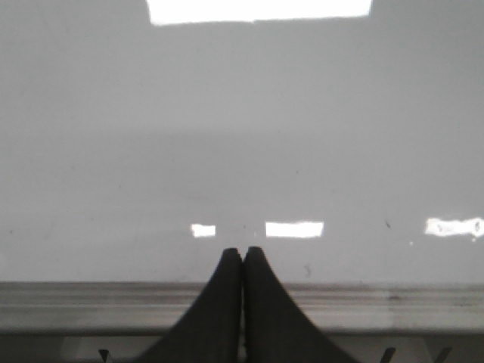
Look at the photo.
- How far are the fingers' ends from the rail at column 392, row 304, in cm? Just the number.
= 8.0
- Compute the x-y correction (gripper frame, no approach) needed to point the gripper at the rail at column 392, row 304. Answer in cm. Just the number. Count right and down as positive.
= 6.3, 3.8
